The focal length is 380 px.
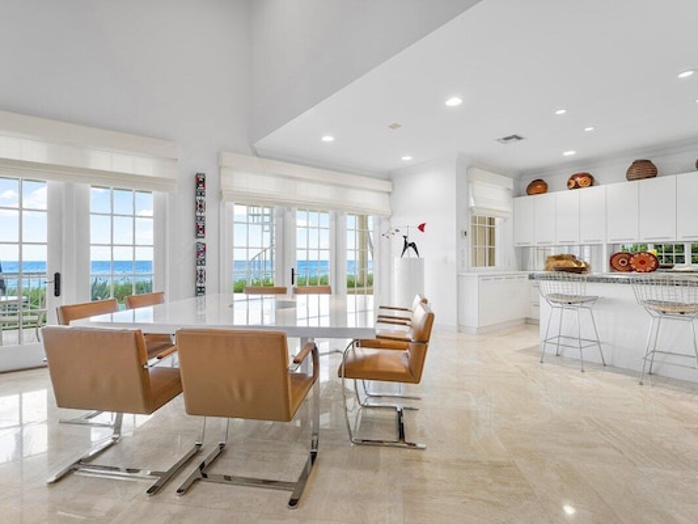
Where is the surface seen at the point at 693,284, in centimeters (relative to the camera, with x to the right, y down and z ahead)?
(288, 20, 322)

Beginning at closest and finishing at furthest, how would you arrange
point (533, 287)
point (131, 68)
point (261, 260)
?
1. point (131, 68)
2. point (261, 260)
3. point (533, 287)

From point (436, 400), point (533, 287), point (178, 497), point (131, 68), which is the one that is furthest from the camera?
point (533, 287)

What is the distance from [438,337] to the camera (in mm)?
5210

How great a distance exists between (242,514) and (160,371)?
0.94 metres

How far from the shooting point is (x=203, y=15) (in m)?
4.66

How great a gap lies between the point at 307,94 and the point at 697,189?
4815mm

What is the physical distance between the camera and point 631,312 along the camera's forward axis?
371 cm

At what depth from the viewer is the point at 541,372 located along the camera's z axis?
3.61 meters

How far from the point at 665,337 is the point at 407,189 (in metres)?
3.83

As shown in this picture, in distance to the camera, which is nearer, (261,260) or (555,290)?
(555,290)

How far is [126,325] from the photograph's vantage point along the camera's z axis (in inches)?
75.8

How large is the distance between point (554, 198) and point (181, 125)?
18.0 ft

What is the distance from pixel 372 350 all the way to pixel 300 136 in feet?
9.81

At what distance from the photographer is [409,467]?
1938 mm

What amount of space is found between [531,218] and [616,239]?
127 centimetres

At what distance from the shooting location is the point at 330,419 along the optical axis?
2.53 m

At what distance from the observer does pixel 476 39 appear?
263 centimetres

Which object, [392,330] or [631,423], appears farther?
[392,330]

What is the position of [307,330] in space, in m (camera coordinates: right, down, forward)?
(-0.21, 0.34, 1.85)

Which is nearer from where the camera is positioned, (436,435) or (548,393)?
(436,435)

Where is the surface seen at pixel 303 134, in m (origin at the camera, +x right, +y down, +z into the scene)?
(-0.56, -1.54, 4.56)

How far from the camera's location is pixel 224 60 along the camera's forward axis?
4.82m
